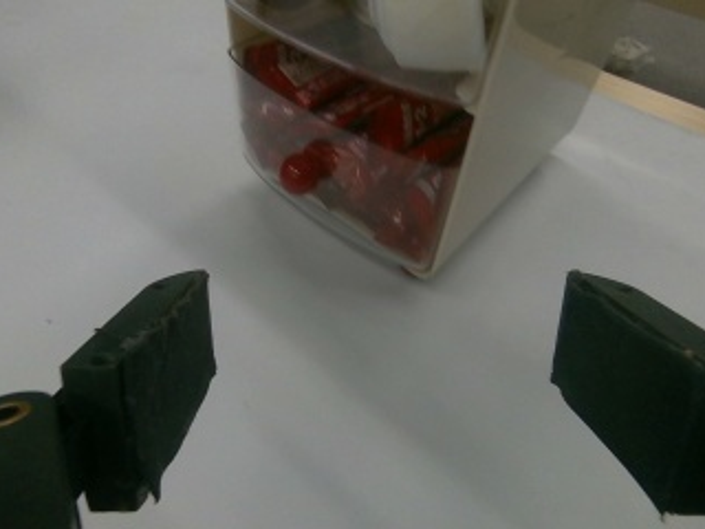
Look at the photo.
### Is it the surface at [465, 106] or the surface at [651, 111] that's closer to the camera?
The surface at [465, 106]

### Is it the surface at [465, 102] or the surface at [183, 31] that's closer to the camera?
The surface at [465, 102]

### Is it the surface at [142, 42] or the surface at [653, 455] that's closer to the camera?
The surface at [653, 455]

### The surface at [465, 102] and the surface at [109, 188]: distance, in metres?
0.211m

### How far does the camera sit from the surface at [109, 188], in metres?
0.268m

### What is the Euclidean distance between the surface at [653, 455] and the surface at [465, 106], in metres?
0.111m

